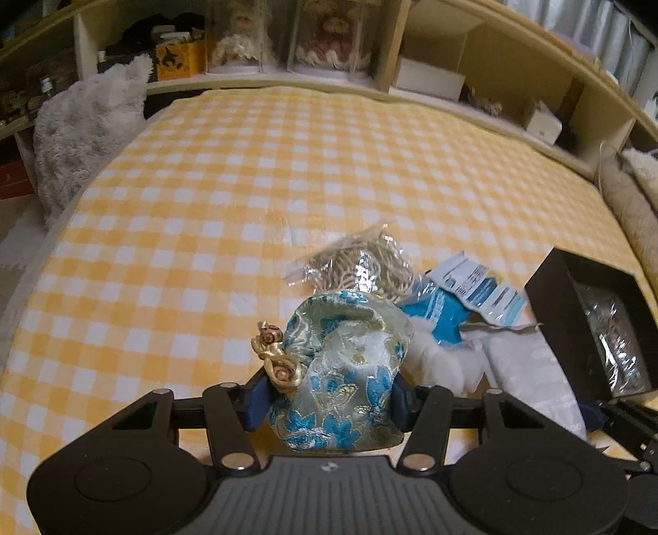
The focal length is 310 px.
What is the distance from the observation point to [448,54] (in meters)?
0.53

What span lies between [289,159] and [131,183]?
19.1 cm

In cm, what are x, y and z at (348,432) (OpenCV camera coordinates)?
(0.8, 5.3, 11.5)

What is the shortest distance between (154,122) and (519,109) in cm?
96.3

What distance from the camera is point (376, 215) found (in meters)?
0.32

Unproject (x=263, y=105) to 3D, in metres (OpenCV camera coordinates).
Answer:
(-0.107, -0.322, 0.428)

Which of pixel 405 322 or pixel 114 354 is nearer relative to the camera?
pixel 405 322

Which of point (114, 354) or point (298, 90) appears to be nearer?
point (114, 354)

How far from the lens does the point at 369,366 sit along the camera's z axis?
0.12 metres

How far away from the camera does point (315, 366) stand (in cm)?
12.4

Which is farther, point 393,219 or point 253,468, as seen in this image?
point 393,219

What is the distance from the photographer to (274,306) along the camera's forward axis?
9.27 inches

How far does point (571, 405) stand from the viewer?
0.15 meters

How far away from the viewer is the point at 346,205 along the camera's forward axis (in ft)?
1.03

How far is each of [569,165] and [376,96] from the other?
55.3 centimetres

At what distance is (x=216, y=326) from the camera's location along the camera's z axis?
0.710ft

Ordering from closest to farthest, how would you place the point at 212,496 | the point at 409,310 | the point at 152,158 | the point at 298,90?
the point at 212,496 < the point at 409,310 < the point at 152,158 < the point at 298,90

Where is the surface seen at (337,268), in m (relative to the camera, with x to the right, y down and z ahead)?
(0.007, -0.024, 0.238)

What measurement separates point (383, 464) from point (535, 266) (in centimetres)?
37.7

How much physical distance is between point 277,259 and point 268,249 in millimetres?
14

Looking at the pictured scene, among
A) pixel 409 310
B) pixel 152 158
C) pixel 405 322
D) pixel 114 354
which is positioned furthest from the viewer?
pixel 152 158

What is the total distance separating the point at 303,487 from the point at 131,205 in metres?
0.32

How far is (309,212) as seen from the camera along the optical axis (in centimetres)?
29.7
